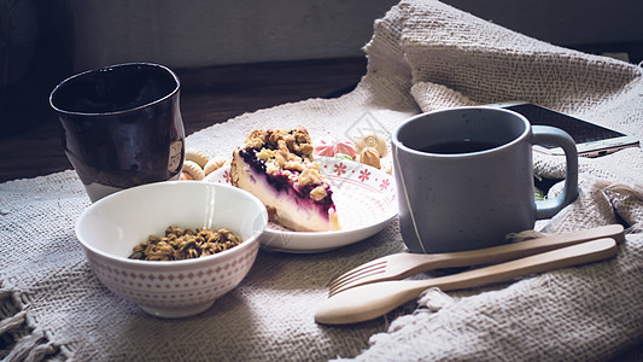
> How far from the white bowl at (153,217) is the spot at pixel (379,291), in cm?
15.8 cm
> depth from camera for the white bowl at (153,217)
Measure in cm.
67.6 cm
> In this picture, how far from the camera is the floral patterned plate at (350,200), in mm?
754 mm
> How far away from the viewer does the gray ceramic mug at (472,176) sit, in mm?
618 mm
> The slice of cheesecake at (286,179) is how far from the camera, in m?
0.700 m
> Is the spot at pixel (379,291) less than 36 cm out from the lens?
no
